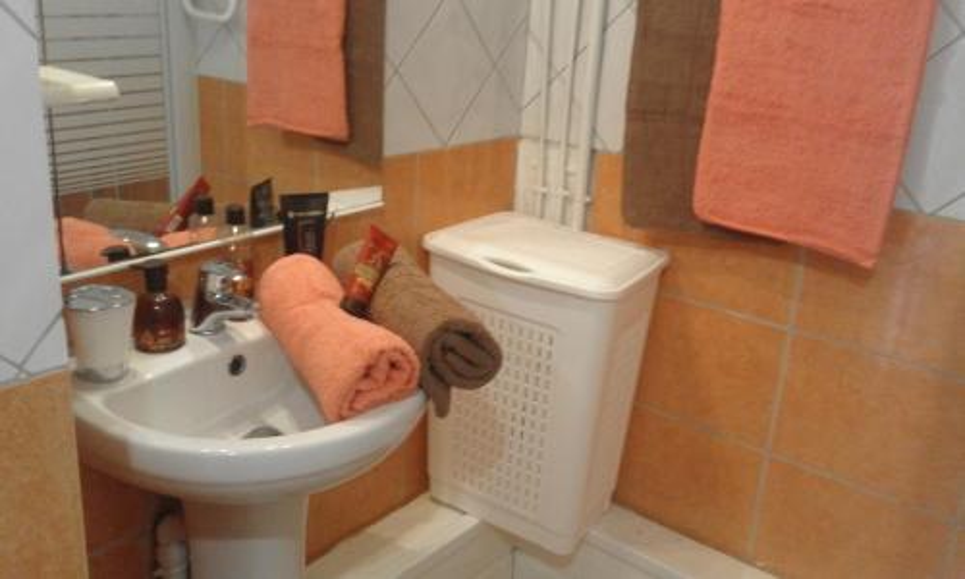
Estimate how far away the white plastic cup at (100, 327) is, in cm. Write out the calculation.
Edges: (100, 284), (100, 382)
Physical size: about 11.5 cm
Size in the image = 382 - 284 = 98 px
Focal length: about 910 px
Distance from the camera = focal length * physical size / size in the image = 910 * 11.5 / 98 = 106.8 cm
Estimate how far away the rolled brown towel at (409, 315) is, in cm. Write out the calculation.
Edges: (359, 240), (466, 390)
Physical size: about 23.8 cm
Size in the image = sqrt((466 - 359)^2 + (390 - 240)^2) = 184 px
Distance from the camera = focal length * physical size / size in the image = 910 * 23.8 / 184 = 117.7 cm
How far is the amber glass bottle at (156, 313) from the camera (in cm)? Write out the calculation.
Edges: (159, 262), (159, 353)
Physical size: about 11.7 cm
Size in the image = 353 - 262 = 91 px
Distance from the camera = focal length * physical size / size in the image = 910 * 11.7 / 91 = 117.0 cm
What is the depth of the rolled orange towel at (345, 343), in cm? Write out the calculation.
Edges: (286, 255), (383, 405)
Physical size: about 21.6 cm
Size in the image = sqrt((383 - 286)^2 + (405 - 255)^2) = 179 px
Distance from the camera = focal length * physical size / size in the image = 910 * 21.6 / 179 = 109.8 cm
